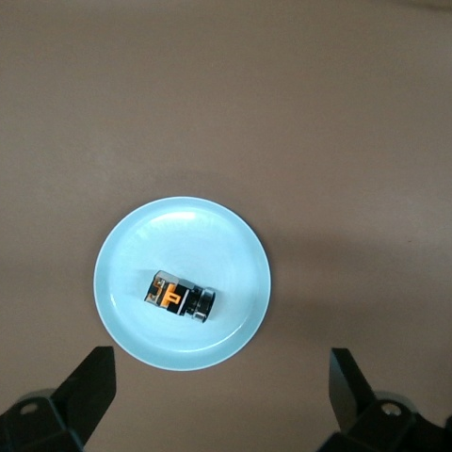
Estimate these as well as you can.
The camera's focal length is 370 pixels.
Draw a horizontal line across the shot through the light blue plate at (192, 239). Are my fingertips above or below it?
below
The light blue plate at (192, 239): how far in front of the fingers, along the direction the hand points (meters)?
0.24
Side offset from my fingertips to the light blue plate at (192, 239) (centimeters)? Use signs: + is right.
-5
